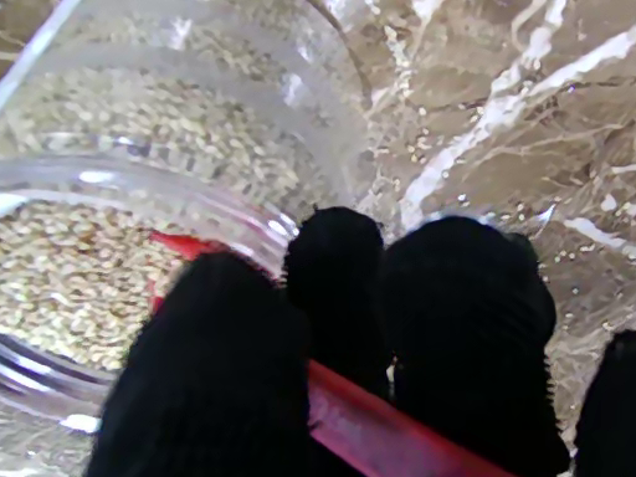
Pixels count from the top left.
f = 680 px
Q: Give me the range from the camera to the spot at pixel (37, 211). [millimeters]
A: 143 millimeters
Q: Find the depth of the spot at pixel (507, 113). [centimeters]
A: 21.0 centimeters
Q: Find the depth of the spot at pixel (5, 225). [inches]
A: 5.8 inches
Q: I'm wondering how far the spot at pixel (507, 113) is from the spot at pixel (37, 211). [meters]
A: 0.134 meters
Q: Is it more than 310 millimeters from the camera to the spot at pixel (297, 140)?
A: no
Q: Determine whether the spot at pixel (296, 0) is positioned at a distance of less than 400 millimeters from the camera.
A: yes
